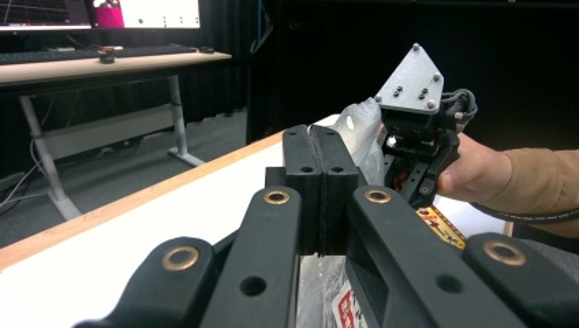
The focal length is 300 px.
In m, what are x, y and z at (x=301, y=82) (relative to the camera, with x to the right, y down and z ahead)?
(0.060, -0.420, 1.527)

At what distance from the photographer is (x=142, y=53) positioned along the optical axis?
1.440 meters

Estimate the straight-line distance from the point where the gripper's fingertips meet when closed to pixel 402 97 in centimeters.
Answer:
18.0

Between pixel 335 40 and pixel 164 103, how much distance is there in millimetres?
1499

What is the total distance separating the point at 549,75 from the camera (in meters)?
0.895

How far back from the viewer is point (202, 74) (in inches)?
103.54

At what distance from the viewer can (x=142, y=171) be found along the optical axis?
76.50 inches

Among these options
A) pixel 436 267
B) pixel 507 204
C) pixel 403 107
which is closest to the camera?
pixel 436 267

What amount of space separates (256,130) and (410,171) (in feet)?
4.994

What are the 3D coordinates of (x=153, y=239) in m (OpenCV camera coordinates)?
(-0.201, 0.111, 0.436)

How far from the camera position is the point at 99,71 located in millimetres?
1092

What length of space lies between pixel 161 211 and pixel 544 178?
523 mm

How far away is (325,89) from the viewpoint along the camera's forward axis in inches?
56.61

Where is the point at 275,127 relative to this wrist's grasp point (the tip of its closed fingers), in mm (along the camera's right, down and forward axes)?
(-83, -195, 1519)

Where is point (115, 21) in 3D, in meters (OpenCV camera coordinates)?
(-0.903, -0.742, 1.526)

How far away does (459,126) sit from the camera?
0.268 meters

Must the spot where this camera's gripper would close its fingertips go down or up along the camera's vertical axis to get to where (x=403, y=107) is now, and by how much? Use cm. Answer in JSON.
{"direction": "up", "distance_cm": 4.3}

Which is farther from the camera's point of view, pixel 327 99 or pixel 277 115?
pixel 277 115

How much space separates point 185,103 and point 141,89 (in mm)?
512

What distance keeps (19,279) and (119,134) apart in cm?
157.5

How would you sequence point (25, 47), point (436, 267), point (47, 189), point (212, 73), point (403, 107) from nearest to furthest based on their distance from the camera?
point (436, 267), point (403, 107), point (25, 47), point (47, 189), point (212, 73)

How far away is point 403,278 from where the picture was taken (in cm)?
5.3

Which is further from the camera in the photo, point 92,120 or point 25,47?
point 92,120

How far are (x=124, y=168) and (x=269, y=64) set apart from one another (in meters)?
1.202

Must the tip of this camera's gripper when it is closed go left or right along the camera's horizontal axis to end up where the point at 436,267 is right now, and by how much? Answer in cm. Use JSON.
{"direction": "right", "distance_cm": 2.2}

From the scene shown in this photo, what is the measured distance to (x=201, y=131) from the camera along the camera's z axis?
2614mm
